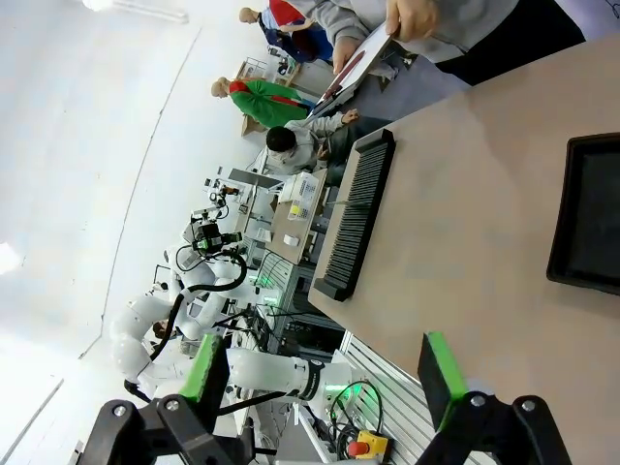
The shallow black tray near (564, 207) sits 14in from the camera.
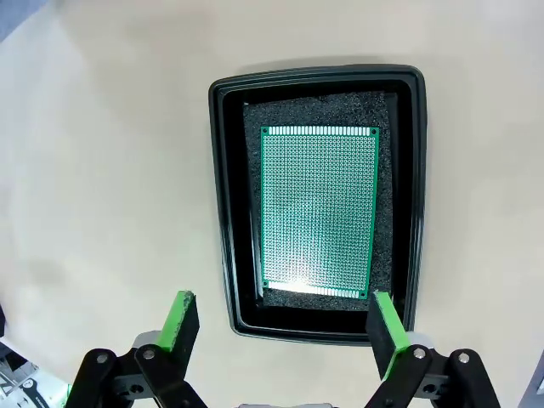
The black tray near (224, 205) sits 8in from the camera.
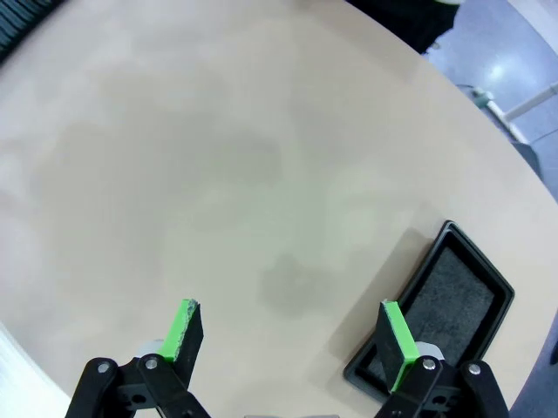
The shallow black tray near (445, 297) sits 11in from the camera.
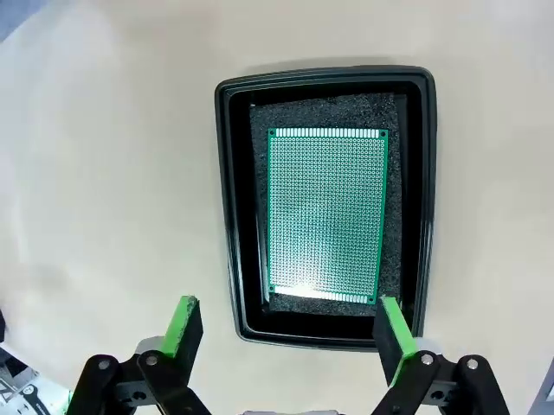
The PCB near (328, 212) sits 8in from the camera.
